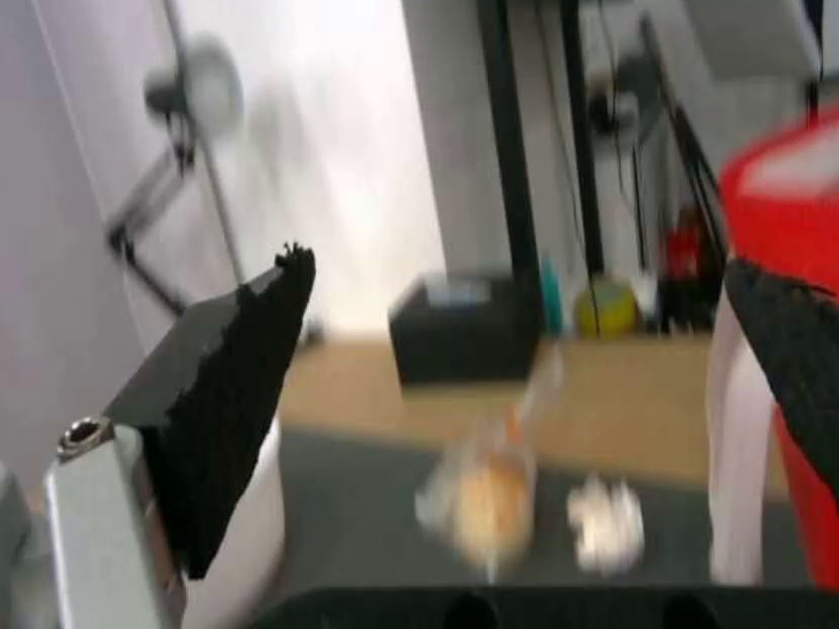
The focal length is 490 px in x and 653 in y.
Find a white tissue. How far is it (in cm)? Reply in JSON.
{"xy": [605, 519], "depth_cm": 41.6}
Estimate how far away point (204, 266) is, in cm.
110.1
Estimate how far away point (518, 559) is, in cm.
44.1
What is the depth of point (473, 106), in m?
0.95
